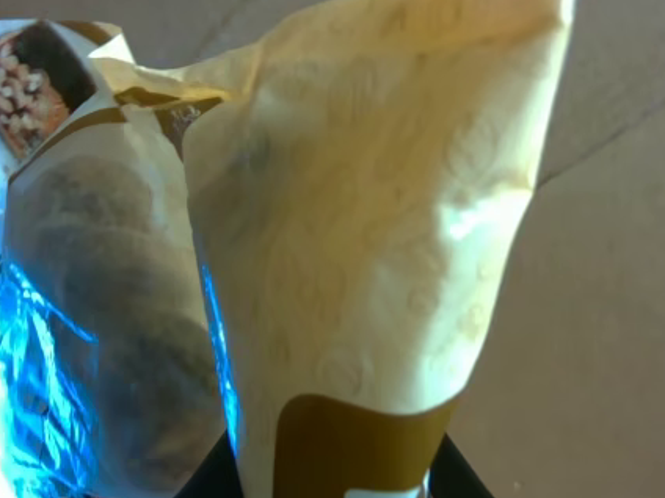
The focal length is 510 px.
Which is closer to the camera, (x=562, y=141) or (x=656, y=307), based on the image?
(x=562, y=141)

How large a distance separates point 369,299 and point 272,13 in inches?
6.34

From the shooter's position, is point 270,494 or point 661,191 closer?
point 270,494

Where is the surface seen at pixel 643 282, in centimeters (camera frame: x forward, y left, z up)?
(25.5, -15.9, -1.7)

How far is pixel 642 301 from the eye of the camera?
0.860 feet

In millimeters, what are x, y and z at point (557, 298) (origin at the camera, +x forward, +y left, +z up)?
(263, -118, -26)

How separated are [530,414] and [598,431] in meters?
0.049

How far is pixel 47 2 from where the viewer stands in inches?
7.58

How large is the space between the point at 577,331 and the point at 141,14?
26.0cm

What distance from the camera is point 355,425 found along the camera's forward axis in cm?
6.6

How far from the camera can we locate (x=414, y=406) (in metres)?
0.066

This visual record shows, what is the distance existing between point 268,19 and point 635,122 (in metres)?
0.158

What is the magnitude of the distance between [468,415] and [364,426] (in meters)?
0.273

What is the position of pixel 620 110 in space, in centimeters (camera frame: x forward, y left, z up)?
(20.7, -12.1, 5.8)

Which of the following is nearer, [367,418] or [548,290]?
[367,418]

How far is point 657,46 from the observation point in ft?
0.633

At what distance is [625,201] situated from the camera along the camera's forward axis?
23.0cm

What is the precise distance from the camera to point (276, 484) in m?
0.070

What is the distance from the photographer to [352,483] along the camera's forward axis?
0.066m

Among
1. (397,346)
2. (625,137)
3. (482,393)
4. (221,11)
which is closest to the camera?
(397,346)

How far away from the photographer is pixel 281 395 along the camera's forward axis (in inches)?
2.76

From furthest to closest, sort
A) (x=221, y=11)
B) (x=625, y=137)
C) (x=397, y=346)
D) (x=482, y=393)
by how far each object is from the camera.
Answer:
(x=482, y=393) > (x=625, y=137) > (x=221, y=11) > (x=397, y=346)

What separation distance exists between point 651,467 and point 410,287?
1.216 ft
